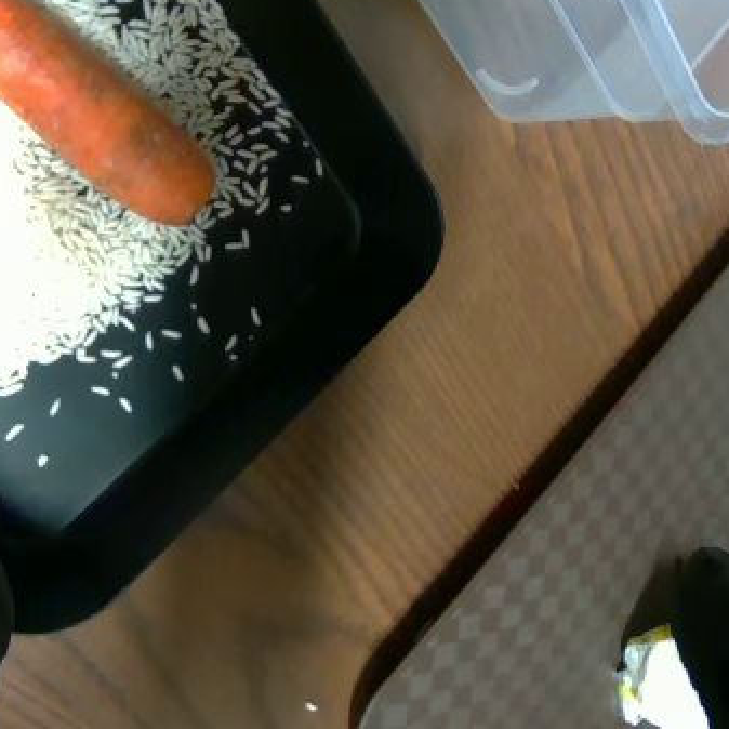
Measured from the gripper fingertips, where does the carrot sit? Use millimeters and the camera axes x forward, y left, z up, and give x, y, z.
(90, 74, 103)
